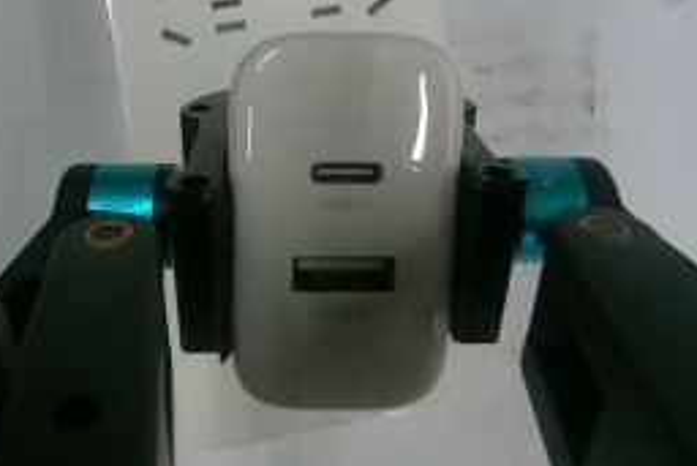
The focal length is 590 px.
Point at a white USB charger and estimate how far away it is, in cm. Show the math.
Location: (341, 213)
Edge pixels: (345, 34), (345, 410)
Span in pixels = 410 − 34 = 376 px
Actual span ≈ 5.8 cm
Distance from the camera = focal length × actual span / span in pixels = 590 × 5.8 / 376 = 9.1 cm
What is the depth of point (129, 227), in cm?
7.5
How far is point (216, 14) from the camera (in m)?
0.154
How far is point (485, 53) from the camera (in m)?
0.187
